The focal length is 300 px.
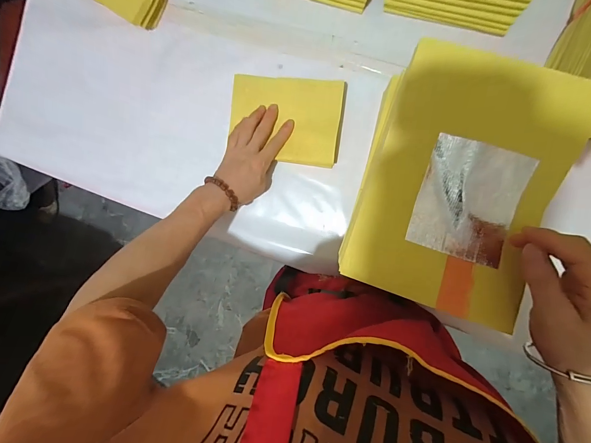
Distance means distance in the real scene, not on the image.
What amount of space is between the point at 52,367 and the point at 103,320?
4.3cm

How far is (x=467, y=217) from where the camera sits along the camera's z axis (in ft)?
0.936

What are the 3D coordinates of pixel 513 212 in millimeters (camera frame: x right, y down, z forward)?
(200, -8, 278)

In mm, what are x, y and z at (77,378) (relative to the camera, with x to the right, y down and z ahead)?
(-150, 108, 208)

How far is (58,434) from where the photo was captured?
17.2cm

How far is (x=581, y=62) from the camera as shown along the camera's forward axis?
0.313 m

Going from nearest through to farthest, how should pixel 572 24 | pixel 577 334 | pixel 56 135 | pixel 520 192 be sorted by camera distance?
1. pixel 577 334
2. pixel 520 192
3. pixel 572 24
4. pixel 56 135

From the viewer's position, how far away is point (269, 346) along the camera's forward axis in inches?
8.14

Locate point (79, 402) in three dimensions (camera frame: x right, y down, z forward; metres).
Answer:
(-0.137, 0.115, 0.192)

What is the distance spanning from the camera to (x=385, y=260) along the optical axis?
0.922 feet

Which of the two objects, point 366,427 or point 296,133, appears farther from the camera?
point 296,133

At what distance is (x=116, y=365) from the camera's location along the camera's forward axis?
21.7cm

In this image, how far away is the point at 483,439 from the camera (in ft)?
0.601

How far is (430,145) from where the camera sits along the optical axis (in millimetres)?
281

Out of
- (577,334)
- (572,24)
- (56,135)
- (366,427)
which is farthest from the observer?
(56,135)

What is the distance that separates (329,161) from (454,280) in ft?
0.751

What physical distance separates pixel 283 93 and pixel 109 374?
38.2 cm

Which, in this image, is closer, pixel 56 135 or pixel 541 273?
pixel 541 273

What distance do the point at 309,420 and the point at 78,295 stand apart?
0.265 m

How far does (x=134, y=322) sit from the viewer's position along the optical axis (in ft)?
0.845

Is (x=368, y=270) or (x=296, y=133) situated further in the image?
(x=296, y=133)

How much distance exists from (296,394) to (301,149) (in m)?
0.331

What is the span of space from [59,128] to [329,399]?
597 mm
